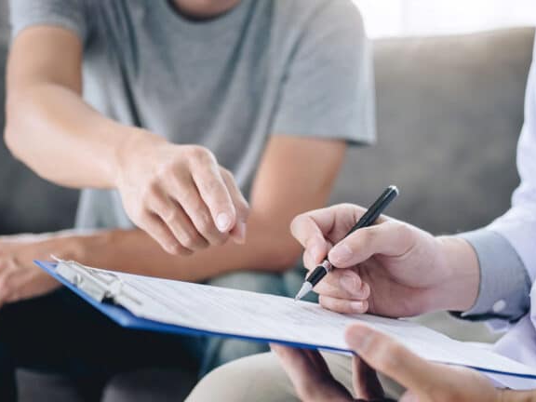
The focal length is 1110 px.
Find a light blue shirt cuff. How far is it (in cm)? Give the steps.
Pixel: (498, 279)
Opposite edges: (489, 230), (504, 320)
Span in pixels = sqrt((504 - 489)^2 + (320 - 230)^2) = 91 px
True span ≈ 8.0 cm
Distance = focal length * true span / span in pixels = 1110 * 8.0 / 91 = 97.6 cm
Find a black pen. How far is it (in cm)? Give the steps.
Pixel: (358, 225)
Opposite edges: (296, 300), (395, 187)
Span in pixels = sqrt((395 - 296)^2 + (300 - 187)^2) = 150 px
True span ≈ 12.0 cm
Distance = focal length * true span / span in pixels = 1110 * 12.0 / 150 = 88.8 cm
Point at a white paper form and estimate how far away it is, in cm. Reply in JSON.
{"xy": [291, 320], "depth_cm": 77.1}
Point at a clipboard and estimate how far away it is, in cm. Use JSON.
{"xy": [127, 297], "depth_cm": 69.6}
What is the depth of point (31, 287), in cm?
118.1
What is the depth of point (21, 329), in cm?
120.1
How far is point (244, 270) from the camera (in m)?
1.249
